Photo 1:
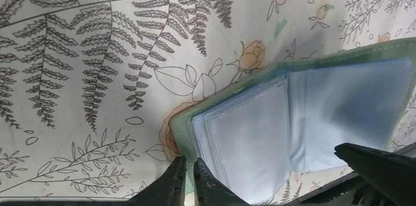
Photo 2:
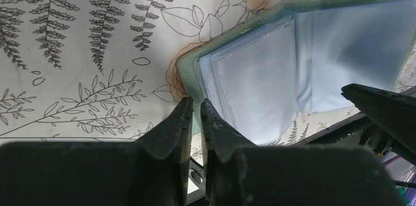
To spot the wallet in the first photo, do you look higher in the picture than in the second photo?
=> No.
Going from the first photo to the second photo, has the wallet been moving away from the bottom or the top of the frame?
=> The bottom.
